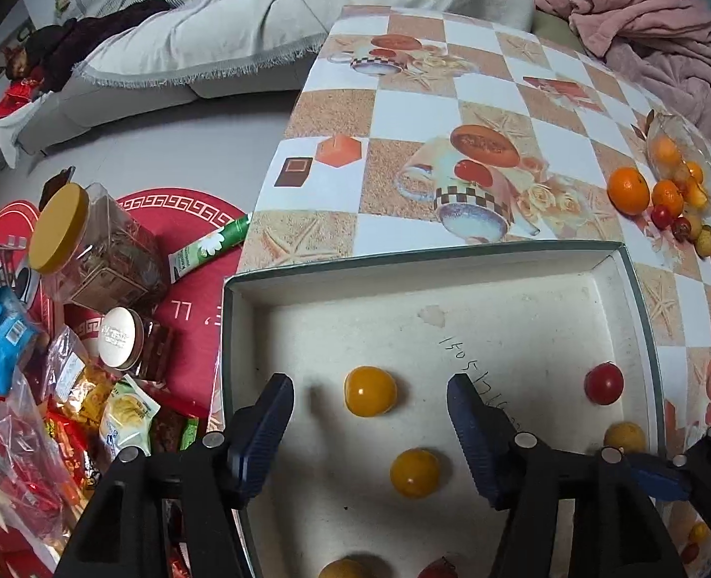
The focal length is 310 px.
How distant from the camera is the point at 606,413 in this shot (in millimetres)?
124

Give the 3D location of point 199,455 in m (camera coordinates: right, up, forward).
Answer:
(-0.043, -0.044, 0.067)

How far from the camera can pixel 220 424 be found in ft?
0.45

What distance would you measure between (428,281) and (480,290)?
0.101 ft

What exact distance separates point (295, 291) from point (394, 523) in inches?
4.71

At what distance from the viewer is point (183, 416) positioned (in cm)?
27.7

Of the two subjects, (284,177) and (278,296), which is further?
(284,177)

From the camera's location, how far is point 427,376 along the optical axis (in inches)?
5.39

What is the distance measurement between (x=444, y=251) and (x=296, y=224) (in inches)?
3.41

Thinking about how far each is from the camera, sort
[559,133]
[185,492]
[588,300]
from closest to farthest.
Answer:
1. [185,492]
2. [588,300]
3. [559,133]

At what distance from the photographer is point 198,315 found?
0.36 metres

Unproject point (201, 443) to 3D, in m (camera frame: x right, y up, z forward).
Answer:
(-0.045, -0.044, 0.072)

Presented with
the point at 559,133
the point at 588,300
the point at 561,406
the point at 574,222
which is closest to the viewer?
the point at 561,406

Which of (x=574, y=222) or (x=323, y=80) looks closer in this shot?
(x=574, y=222)

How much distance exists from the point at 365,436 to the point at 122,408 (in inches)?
11.07

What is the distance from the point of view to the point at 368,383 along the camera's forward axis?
4.68 inches

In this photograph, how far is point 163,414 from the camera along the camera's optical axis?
0.904 ft

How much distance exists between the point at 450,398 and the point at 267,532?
102 millimetres

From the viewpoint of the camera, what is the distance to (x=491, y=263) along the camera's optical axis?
136 mm

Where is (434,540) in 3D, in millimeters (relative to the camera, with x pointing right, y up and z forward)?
(36, -120, 107)

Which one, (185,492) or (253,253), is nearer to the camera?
(185,492)

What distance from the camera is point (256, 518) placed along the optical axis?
3.88 inches

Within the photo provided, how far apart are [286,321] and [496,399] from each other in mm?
110
